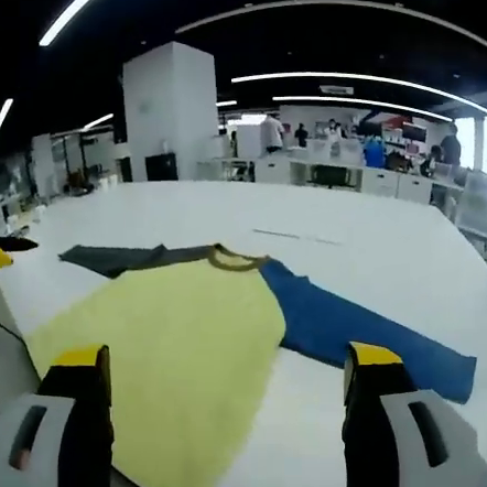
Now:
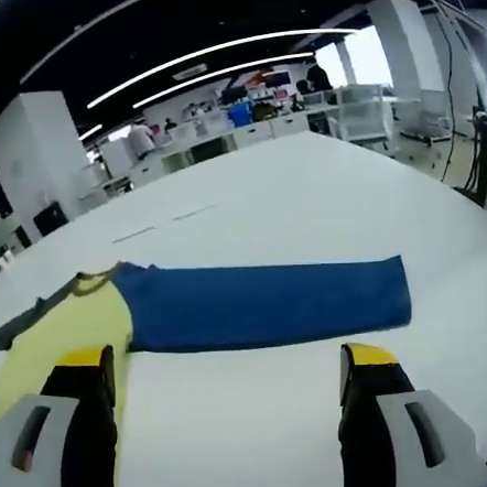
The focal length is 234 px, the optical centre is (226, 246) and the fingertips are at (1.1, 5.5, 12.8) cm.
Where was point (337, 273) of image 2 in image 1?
[438, 351]
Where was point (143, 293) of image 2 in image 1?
[294, 298]
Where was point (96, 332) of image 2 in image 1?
[235, 313]
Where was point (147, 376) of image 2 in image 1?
[292, 372]
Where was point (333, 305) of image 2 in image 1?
[424, 370]
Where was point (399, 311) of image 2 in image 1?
[461, 393]
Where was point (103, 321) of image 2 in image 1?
[244, 305]
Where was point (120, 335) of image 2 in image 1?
[270, 328]
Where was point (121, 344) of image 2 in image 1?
[272, 337]
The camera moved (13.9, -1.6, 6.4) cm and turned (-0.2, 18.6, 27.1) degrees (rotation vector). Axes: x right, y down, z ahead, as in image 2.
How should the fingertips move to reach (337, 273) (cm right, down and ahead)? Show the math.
In image 1: (438, 351)
Lens distortion: too large to triangulate
Estimated depth ≈ 23.1 cm
Right of the camera ≈ 11.9 cm
Down from the camera ≈ 3.0 cm
Offset = (right, down, depth) − fingertips = (11.9, 3.0, 23.1) − (1.1, 5.5, 12.8) = (10.8, -2.5, 10.3) cm
Would the fingertips close on that exact spot? no
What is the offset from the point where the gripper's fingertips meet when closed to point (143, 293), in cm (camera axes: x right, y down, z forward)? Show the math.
In image 1: (294, 298)
Lens distortion: too large to triangulate
Estimated depth ≈ 31.8 cm
Right of the camera ≈ -12.0 cm
Down from the camera ≈ 6.9 cm
Offset = (right, down, depth) − fingertips = (-12.0, 6.9, 31.8) − (1.1, 5.5, 12.8) = (-13.1, 1.4, 19.0) cm
Would the fingertips close on that exact spot? no
